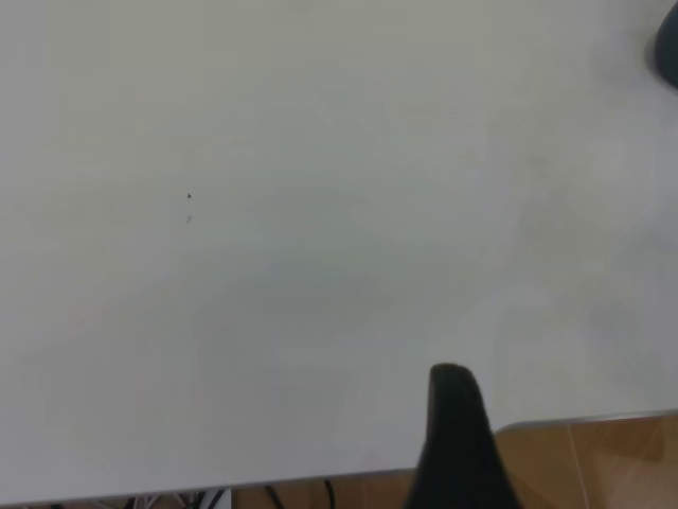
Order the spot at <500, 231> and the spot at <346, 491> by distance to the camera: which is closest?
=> The spot at <500, 231>
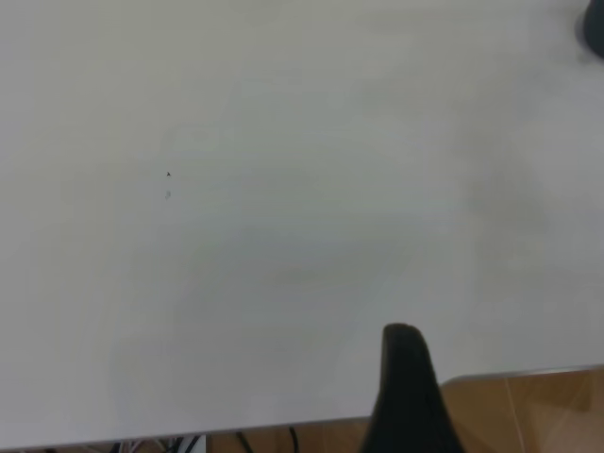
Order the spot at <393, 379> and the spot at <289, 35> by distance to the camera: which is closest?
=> The spot at <393, 379>
